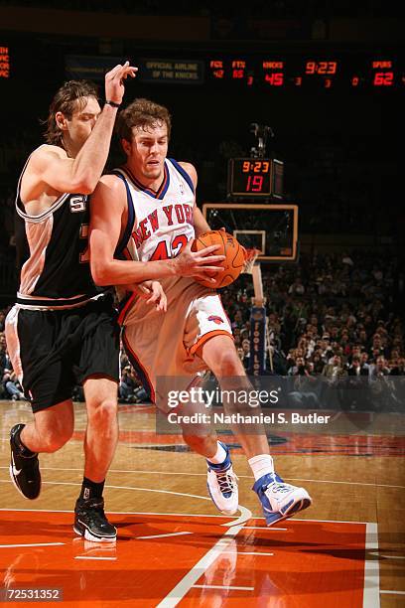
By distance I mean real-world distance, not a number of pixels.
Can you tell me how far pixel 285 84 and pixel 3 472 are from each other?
14760 mm

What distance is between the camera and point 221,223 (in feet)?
49.3

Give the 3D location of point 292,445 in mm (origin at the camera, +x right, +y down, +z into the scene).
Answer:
(1047, 1648, 10352)

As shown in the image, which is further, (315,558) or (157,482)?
(157,482)

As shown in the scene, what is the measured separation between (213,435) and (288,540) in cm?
69

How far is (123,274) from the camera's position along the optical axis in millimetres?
4320

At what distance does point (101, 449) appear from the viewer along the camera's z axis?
4414 millimetres

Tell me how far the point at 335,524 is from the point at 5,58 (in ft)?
56.7

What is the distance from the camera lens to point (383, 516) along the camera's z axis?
18.4ft

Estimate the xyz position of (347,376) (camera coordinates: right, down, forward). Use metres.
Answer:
(2.42, 1.20, 14.76)

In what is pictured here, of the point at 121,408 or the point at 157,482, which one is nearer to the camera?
the point at 157,482

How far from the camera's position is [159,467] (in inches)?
316

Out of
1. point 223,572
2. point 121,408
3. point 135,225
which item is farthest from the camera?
point 121,408

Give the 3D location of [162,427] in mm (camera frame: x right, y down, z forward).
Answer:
(-540, 1659, 11930)

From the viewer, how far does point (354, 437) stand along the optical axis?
37.4 ft

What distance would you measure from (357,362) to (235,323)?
11.3ft

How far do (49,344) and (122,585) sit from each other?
1.35m

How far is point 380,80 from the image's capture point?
19891mm

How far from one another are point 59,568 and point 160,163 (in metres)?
2.06

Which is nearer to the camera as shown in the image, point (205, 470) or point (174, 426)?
point (205, 470)

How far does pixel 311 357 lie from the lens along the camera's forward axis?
50.0ft

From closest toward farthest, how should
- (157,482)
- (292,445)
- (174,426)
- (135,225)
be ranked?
1. (135,225)
2. (157,482)
3. (292,445)
4. (174,426)

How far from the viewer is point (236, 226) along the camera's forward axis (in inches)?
590
